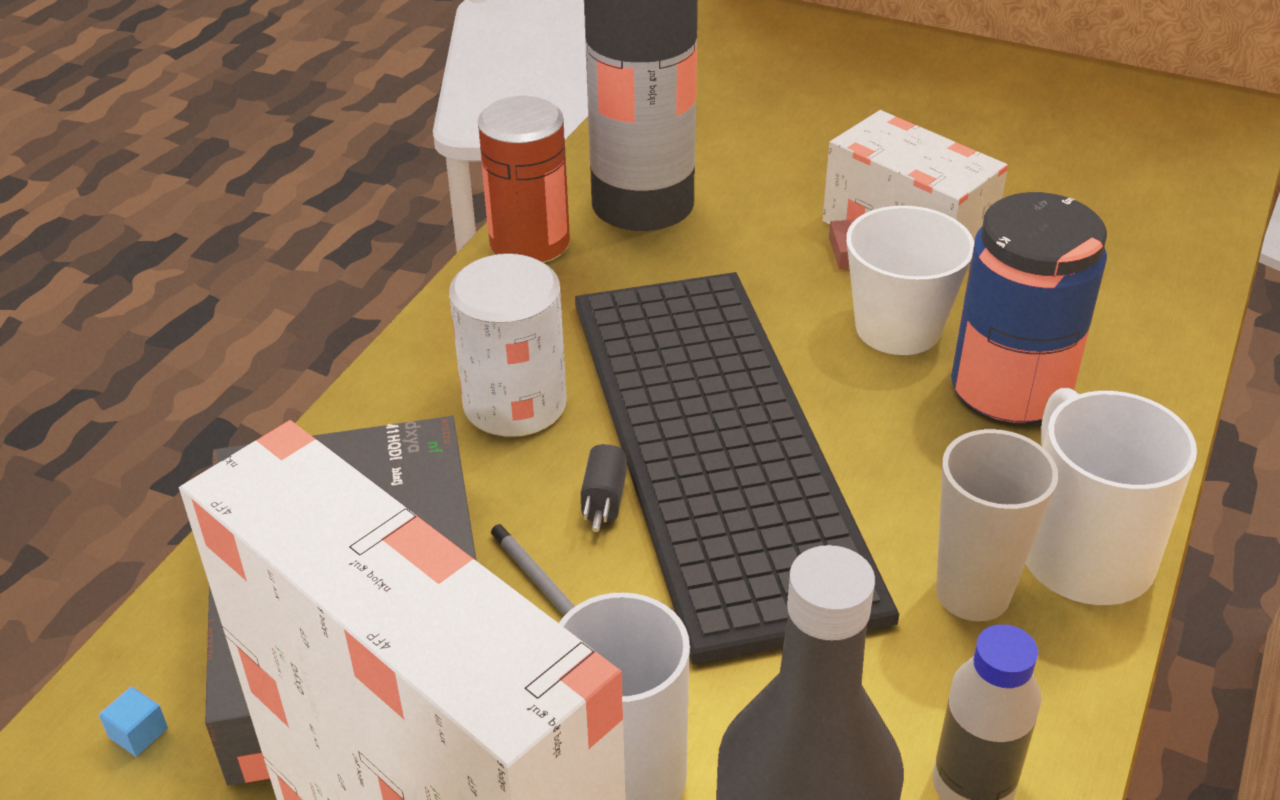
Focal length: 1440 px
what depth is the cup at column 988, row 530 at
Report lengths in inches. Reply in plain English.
32.3 in from the camera.
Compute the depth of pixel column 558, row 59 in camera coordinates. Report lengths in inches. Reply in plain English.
I'd say 77.3 in.
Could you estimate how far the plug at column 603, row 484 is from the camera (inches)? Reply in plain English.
It's about 36.4 in away.
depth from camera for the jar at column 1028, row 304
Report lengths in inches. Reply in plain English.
Around 37.1 in.
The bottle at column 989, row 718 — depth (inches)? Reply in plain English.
That's 28.6 in.
